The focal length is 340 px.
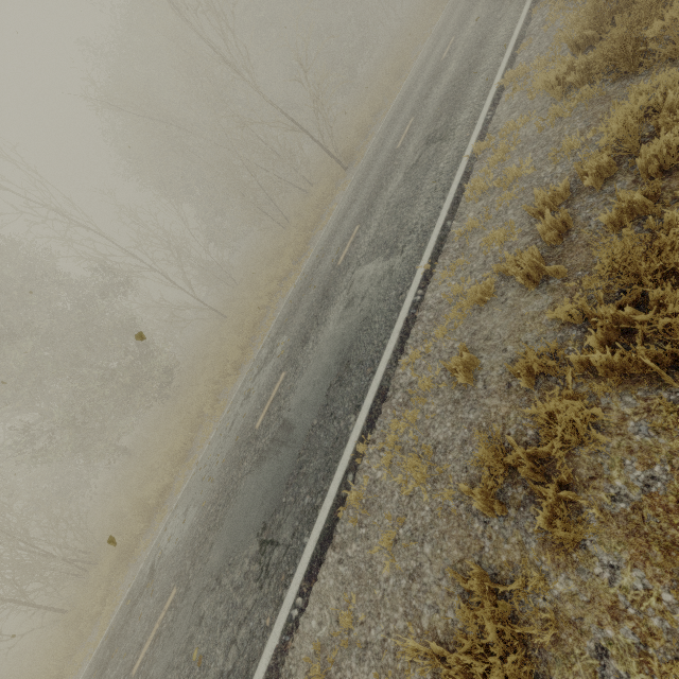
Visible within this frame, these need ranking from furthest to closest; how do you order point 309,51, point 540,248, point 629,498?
point 309,51 > point 540,248 > point 629,498

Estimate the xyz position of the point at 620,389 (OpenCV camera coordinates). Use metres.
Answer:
(2.45, 0.44, 2.96)

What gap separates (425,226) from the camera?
278 inches

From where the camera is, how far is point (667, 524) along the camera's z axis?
239 centimetres

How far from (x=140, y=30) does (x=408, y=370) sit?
3346 centimetres

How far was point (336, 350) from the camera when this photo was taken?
279 inches

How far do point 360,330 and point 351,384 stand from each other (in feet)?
4.13

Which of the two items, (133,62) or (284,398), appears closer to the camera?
(284,398)

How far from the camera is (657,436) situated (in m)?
2.67

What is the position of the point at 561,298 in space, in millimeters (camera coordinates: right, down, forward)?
(2564, -471, 3916)

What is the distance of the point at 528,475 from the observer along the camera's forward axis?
294cm

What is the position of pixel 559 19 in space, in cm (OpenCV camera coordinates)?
(500, -726, 771)

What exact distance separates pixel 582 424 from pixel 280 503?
470 centimetres

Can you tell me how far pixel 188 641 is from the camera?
5660 mm

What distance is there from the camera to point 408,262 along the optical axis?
22.3ft

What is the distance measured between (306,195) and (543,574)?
22537mm

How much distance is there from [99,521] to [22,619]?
1047 cm

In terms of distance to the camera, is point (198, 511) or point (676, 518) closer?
point (676, 518)

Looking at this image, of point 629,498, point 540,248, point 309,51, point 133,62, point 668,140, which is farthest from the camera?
point 309,51

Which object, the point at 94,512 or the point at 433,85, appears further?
the point at 94,512

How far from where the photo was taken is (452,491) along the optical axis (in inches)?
144

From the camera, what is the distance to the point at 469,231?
604 centimetres
